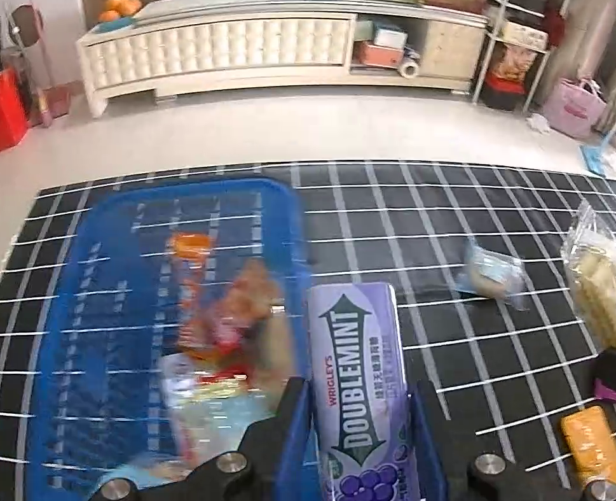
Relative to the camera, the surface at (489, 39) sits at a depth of 1.345 m.
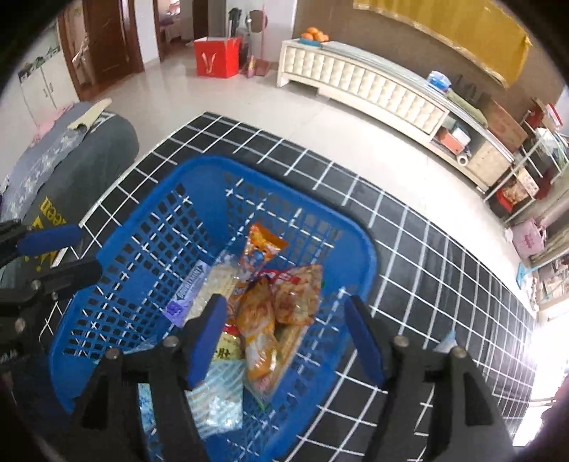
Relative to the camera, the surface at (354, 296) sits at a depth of 0.107 m.
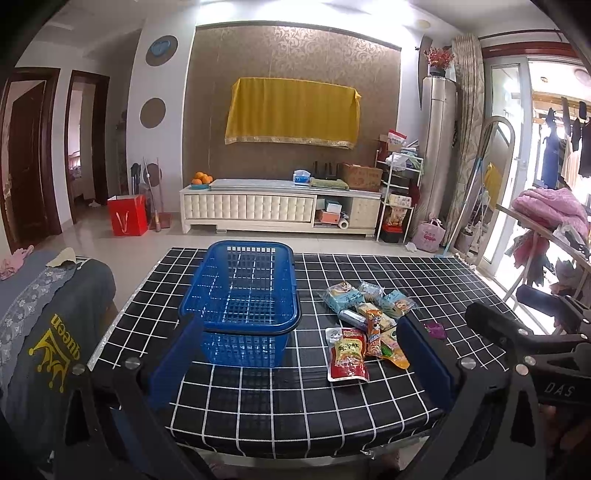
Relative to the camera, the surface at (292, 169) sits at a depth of 1.928 m.
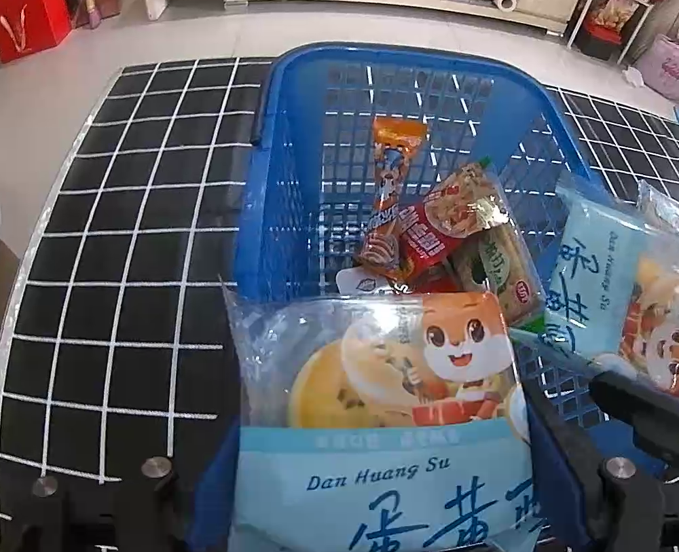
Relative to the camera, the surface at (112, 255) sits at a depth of 0.281 m.
